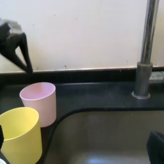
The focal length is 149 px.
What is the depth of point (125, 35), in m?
0.492
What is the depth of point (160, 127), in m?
0.352
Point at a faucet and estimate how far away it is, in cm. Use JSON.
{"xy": [147, 54], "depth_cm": 38.5}
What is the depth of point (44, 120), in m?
0.339
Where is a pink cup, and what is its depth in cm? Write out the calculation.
Position in the image: (39, 102)
Opposite edges: (24, 105), (56, 104)
Size in pixels = √((56 − 24)² + (105 − 104)²) = 32 px
Real size ≈ 7.2 cm
Distance from the camera = focal length × real size ÷ size in pixels = 149 × 7.2 ÷ 32 = 33.5 cm
